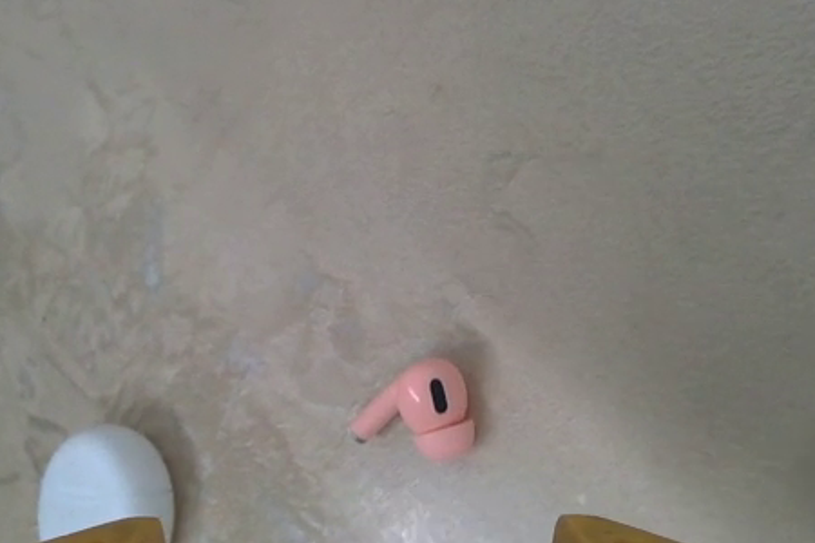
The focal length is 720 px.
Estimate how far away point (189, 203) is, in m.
0.22
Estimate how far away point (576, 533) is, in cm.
8.5
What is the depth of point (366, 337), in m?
0.18
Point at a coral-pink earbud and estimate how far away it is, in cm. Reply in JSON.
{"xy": [428, 395], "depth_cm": 15.0}
